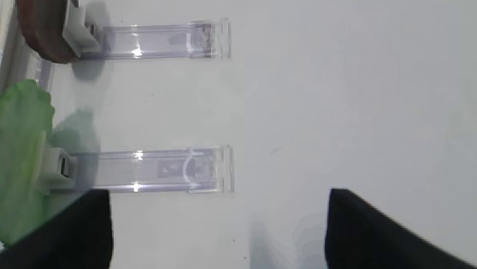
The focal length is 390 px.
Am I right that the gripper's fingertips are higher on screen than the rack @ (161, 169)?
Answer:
no
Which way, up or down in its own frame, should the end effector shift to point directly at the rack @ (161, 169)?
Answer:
down
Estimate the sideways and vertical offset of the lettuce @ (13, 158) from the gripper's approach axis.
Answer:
left by 131 mm, down by 41 mm
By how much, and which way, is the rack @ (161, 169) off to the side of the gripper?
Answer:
left by 47 mm
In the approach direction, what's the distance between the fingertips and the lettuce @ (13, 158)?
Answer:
129 mm
